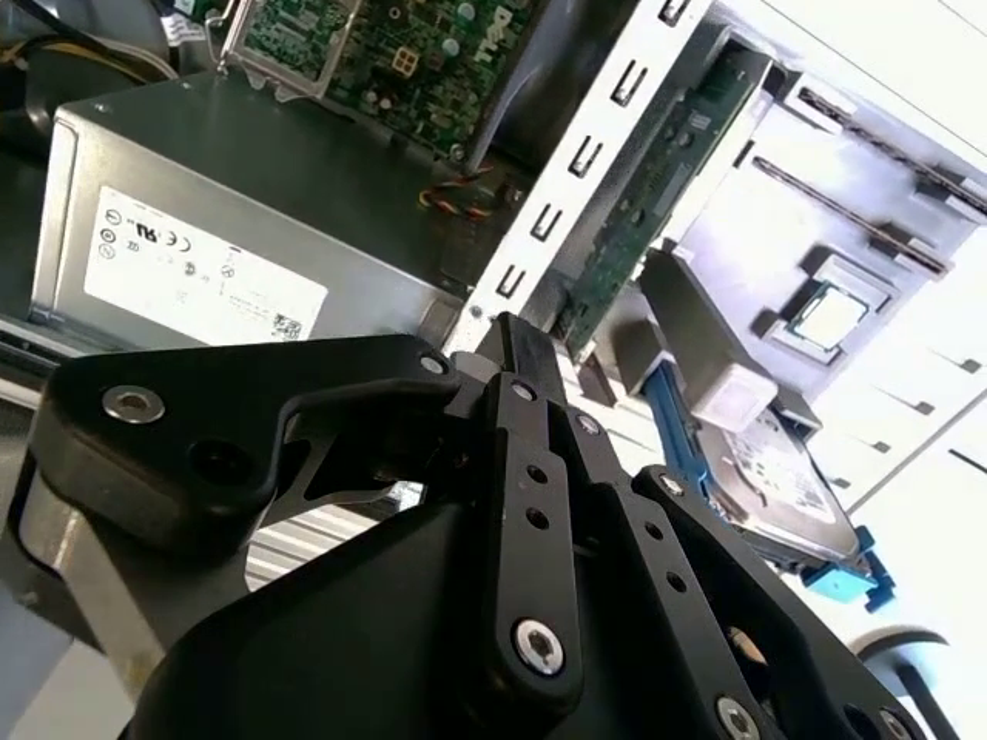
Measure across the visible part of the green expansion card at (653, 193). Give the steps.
Real span ≈ 15.7 cm
Endpoints: (563, 334), (745, 50)
Span in pixels = √((745 - 563)² + (334 - 50)²) = 337 px
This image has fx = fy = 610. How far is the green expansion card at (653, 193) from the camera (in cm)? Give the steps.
Distance = focal length × real span / span in pixels = 610 × 15.7 / 337 = 28.4 cm
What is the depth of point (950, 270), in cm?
33.9
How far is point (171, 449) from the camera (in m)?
0.07
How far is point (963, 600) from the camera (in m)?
1.74
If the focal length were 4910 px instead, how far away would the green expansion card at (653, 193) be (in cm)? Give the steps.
Distance = focal length × real span / span in pixels = 4910 × 15.7 / 337 = 228.7 cm
